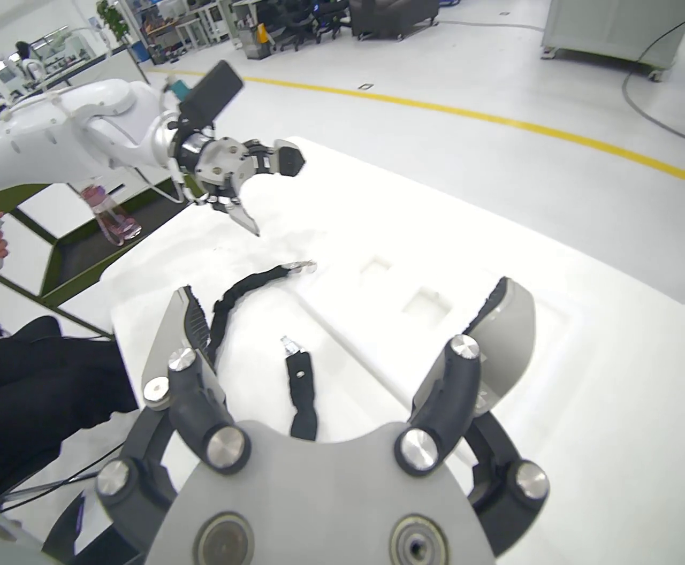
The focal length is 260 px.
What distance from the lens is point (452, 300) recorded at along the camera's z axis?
1.021 feet

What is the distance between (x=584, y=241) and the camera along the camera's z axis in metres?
0.950

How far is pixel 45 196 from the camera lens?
2.286 meters

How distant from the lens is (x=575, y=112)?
1429mm

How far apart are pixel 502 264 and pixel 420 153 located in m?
1.374

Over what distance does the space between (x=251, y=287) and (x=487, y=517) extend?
0.413m

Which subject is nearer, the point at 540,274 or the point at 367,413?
the point at 367,413

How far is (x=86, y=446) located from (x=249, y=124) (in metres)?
2.428

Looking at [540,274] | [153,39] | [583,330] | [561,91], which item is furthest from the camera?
[153,39]

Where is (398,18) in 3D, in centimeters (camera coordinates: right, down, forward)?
(82.2, -288.8, 264.8)

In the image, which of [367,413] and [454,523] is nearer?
[454,523]

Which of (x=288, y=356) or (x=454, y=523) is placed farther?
(x=288, y=356)

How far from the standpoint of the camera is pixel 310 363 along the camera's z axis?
340 mm

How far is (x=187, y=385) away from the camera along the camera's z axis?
75 millimetres

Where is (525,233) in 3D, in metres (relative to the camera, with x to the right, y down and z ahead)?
(0.302, -0.064, 0.367)

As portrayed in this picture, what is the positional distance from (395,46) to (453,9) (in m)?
1.699

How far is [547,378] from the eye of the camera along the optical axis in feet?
0.870

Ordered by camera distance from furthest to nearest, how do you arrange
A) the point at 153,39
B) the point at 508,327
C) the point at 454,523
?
the point at 153,39, the point at 508,327, the point at 454,523

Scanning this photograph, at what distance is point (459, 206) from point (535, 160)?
4.300 ft

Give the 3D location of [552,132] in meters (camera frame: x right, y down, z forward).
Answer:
(1.326, -0.836, 1.360)

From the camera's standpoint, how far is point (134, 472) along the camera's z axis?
0.065m

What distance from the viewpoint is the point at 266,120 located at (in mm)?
2231

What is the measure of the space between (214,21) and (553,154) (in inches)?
237.38
